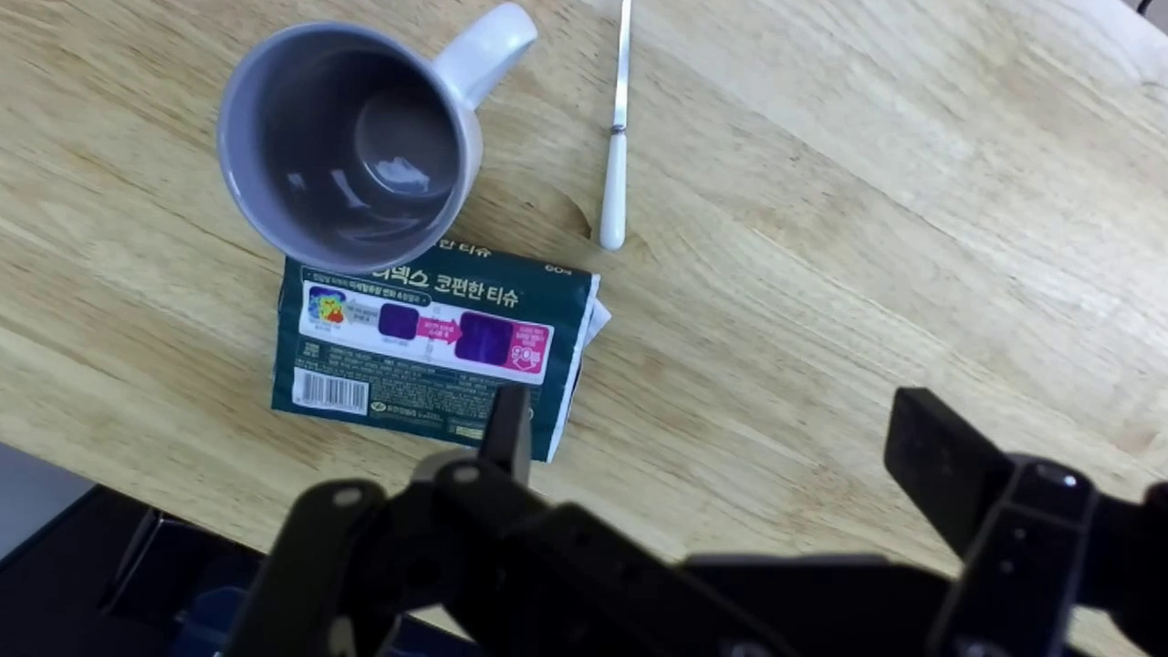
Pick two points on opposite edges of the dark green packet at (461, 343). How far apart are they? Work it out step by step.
Actual size ≈ 15.9 cm
Opposite edges: (278, 308), (579, 366)
Size in pixels = √((579 − 278)² + (366 − 308)²) = 307 px
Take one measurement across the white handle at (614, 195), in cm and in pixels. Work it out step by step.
Actual size ≈ 6.1 cm
Opposite edges: (611, 249), (618, 132)
Size in pixels = √((618 − 611)² + (249 − 132)²) = 117 px
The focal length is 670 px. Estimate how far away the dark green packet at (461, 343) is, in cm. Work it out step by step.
Distance from the camera = focal length × actual size ÷ size in pixels = 670 × 15.9 ÷ 307 = 34.7 cm
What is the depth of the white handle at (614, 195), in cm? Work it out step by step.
Distance from the camera = focal length × actual size ÷ size in pixels = 670 × 6.1 ÷ 117 = 34.9 cm
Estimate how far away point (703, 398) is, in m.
0.401
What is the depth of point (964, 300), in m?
0.388
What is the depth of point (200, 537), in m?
0.755
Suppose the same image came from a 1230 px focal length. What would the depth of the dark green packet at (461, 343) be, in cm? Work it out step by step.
Distance from the camera = focal length × actual size ÷ size in pixels = 1230 × 15.9 ÷ 307 = 63.7 cm
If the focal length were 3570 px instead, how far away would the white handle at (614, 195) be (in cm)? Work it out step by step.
Distance from the camera = focal length × actual size ÷ size in pixels = 3570 × 6.1 ÷ 117 = 186.1 cm
